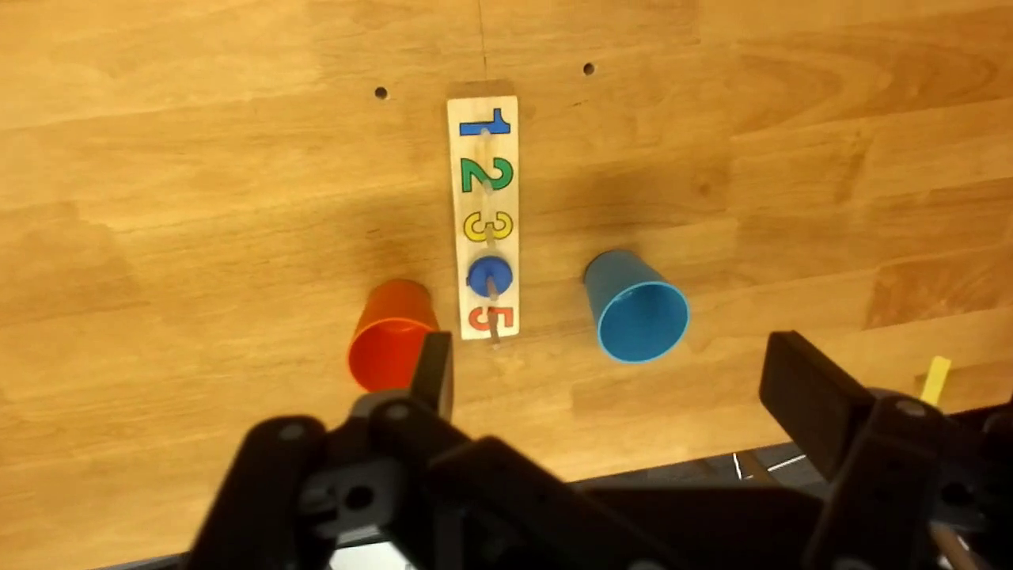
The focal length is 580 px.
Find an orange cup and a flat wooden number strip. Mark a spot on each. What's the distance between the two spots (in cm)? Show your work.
Orange cup: at (392, 340), depth ≈ 53.0 cm
Flat wooden number strip: at (487, 214), depth ≈ 48.7 cm
Offset across the image ≈ 14.0 cm
Depth offset = 53.0 - 48.7 = 4.3 cm
Distance = sqrt(offset across the image^2 + depth offset^2) = sqrt(14.0^2 + 4.3^2) = 14.6 cm
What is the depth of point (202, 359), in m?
0.530
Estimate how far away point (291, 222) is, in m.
0.480
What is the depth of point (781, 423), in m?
0.152
